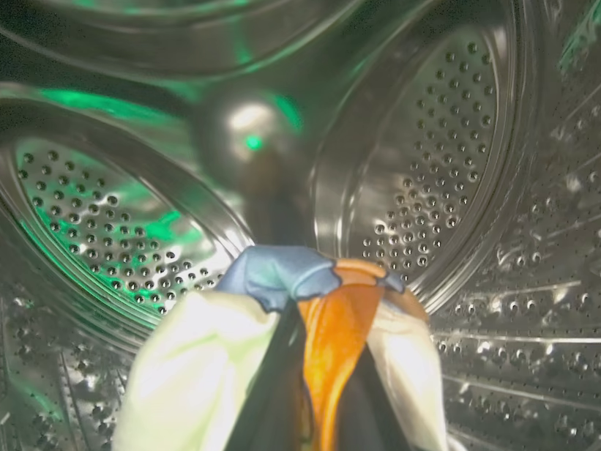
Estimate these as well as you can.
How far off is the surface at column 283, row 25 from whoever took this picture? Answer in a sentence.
Seen from the camera, the surface at column 283, row 25 lies at a depth of 288 mm.
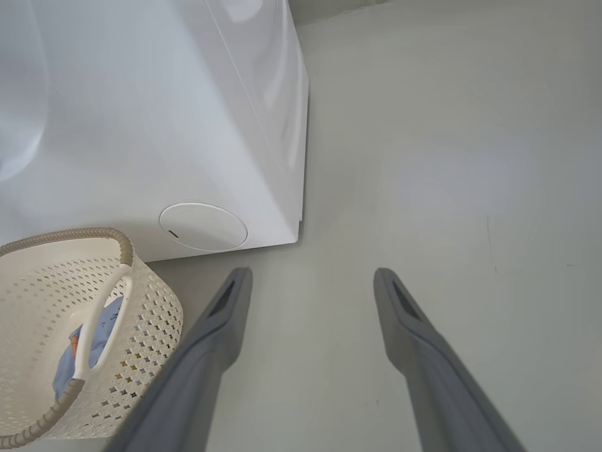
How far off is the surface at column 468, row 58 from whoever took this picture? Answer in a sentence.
Seen from the camera, the surface at column 468, row 58 lies at a depth of 557 mm.
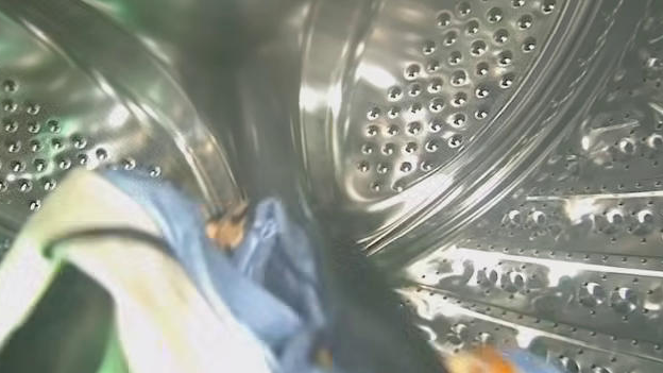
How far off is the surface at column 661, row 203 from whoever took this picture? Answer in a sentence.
Seen from the camera, the surface at column 661, row 203 lies at a depth of 313 mm.
